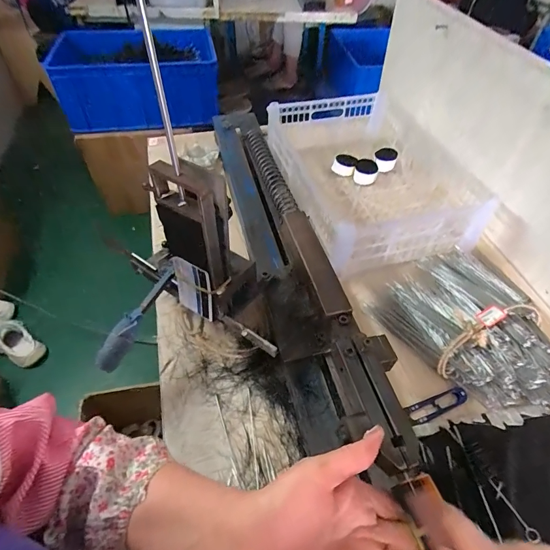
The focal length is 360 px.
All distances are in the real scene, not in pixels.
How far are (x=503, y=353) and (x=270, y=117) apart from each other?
597 millimetres

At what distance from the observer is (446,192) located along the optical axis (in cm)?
68.0

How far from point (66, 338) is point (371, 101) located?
1.280 metres

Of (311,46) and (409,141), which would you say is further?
(311,46)

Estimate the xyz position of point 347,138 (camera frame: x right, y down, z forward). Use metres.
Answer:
(0.165, -0.310, 0.825)

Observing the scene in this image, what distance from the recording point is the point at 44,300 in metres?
1.395

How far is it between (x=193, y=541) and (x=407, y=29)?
34.68 inches

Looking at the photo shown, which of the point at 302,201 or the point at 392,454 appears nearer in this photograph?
the point at 392,454

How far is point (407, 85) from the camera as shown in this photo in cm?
73.8

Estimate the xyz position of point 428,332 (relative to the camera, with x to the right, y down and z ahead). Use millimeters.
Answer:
(217, 81, 515)

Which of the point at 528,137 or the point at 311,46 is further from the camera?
the point at 311,46

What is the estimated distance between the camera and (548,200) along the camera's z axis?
527mm

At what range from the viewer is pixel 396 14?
0.755 meters

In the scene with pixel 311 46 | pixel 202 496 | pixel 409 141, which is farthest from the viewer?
pixel 311 46

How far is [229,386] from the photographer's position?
0.482m

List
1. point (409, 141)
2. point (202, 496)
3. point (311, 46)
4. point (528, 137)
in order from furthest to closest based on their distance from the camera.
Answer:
point (311, 46) → point (409, 141) → point (528, 137) → point (202, 496)

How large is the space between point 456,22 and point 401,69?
0.142 metres

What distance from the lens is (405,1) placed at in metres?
0.702

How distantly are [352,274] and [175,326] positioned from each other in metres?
0.294

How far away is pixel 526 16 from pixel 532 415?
2.114 m

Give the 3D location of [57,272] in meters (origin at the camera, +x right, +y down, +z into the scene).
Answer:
(-0.864, -0.009, 1.443)

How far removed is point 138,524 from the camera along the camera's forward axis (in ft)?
0.872

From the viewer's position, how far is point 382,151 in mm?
773
